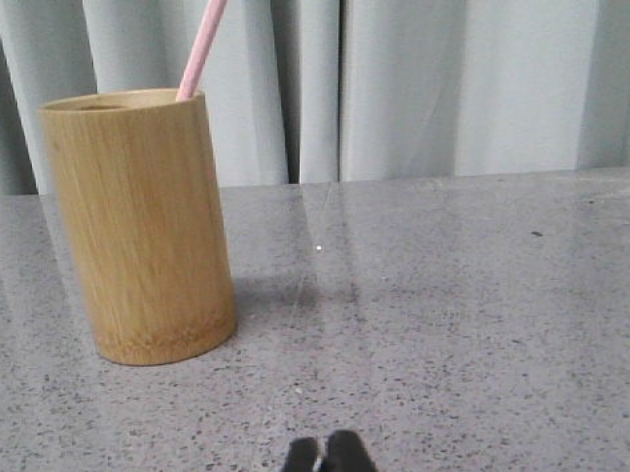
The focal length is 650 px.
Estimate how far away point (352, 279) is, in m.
0.432
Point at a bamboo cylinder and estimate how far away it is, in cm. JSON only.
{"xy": [140, 223], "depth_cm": 30.5}
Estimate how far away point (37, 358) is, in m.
0.358
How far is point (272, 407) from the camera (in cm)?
29.7
